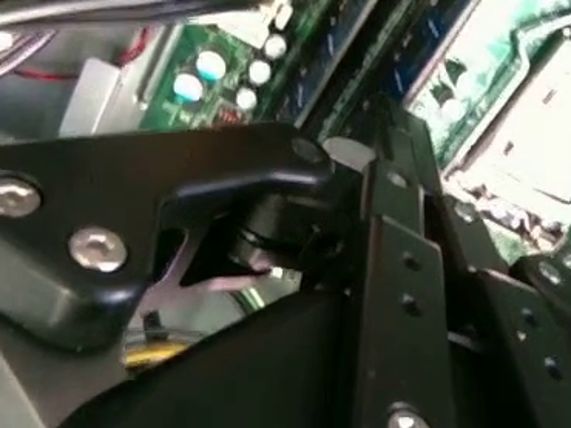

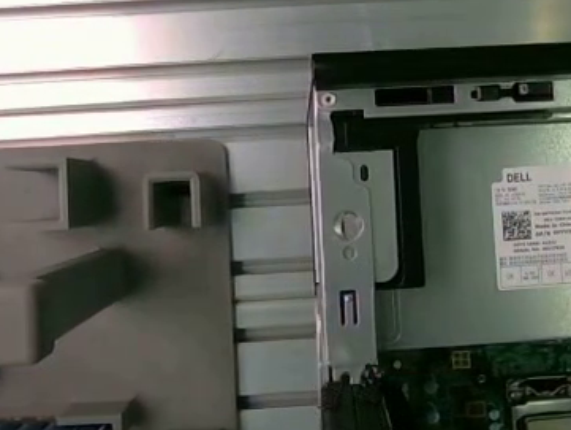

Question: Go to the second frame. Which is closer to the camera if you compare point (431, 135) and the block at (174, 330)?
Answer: point (431, 135)

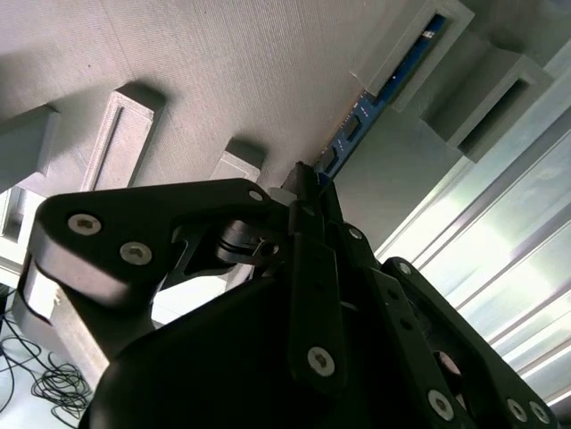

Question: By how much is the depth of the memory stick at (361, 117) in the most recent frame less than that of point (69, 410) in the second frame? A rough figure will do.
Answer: 23 centimetres

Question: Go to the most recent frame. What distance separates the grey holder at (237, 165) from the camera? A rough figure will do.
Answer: 15 centimetres

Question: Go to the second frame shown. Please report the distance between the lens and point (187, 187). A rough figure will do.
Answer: 35 centimetres

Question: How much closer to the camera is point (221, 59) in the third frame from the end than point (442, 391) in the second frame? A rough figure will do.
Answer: 19 centimetres

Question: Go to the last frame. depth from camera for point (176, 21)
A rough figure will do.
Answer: 13 centimetres

